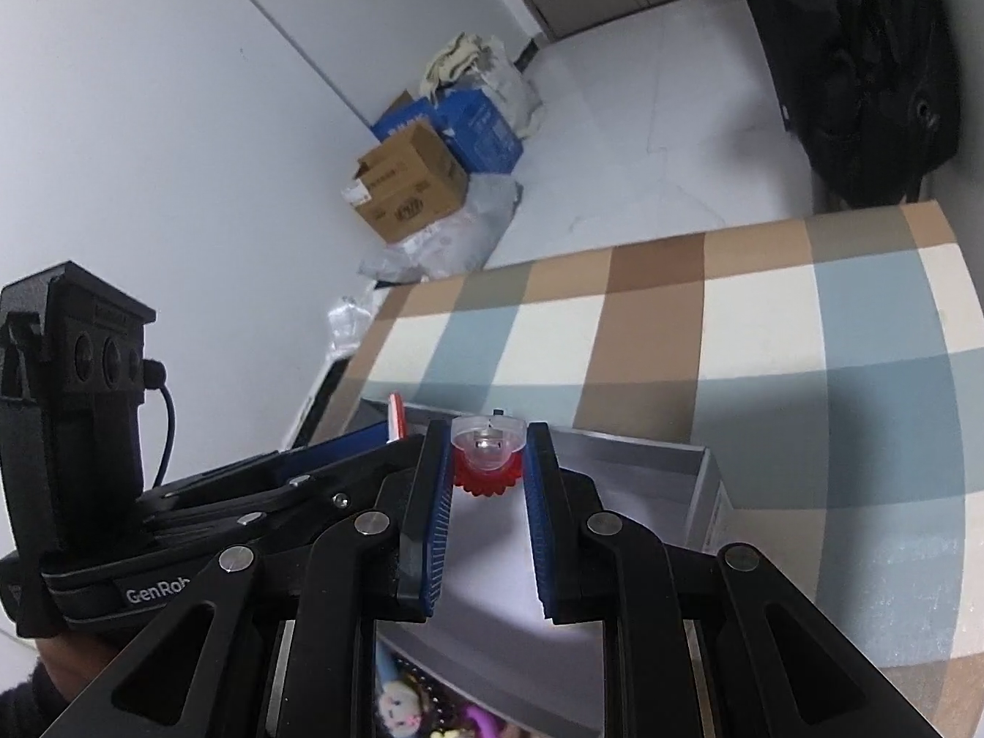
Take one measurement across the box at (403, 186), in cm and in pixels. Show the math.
Actual size ~ 29.4 cm
Endpoints: (362, 217), (450, 153)
Size in pixels = sqrt((450 - 362)**2 + (217 - 153)**2) = 109 px
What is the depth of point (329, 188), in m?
1.18
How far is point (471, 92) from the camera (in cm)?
127.3
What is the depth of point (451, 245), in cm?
109.4
